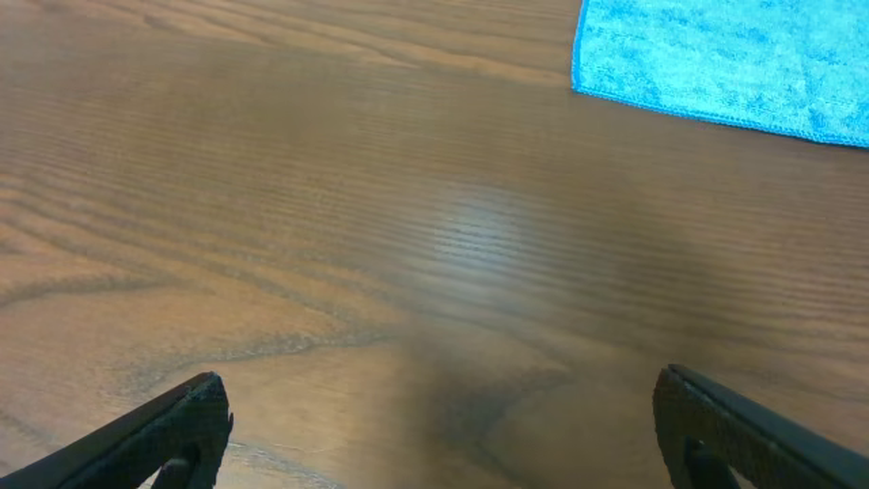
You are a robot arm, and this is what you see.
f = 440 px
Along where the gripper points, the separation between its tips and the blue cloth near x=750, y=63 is twenty-five centimetres.
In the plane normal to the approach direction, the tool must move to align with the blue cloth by twenty-one centimetres to the right and six centimetres up.
